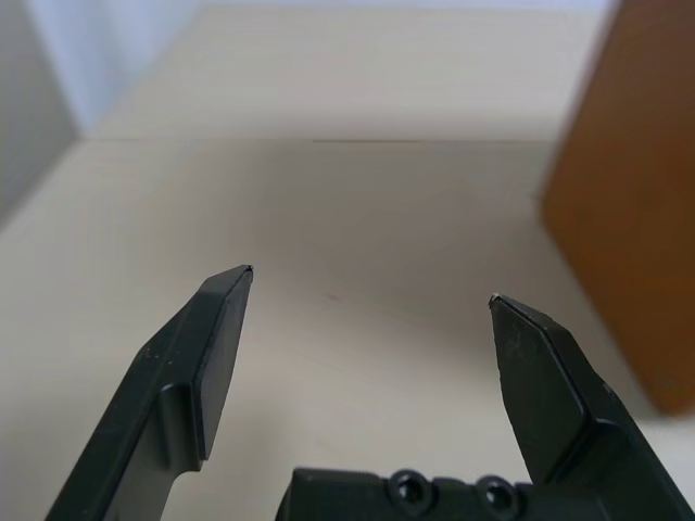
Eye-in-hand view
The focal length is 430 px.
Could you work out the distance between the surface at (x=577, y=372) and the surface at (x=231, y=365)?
Between the surface at (x=577, y=372) and the surface at (x=231, y=365), the distance is 66 millimeters.
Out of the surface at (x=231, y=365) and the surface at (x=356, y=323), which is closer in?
Between the surface at (x=231, y=365) and the surface at (x=356, y=323), the one closer to the camera is the surface at (x=231, y=365).
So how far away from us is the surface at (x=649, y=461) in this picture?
The surface at (x=649, y=461) is at a depth of 62 millimeters.
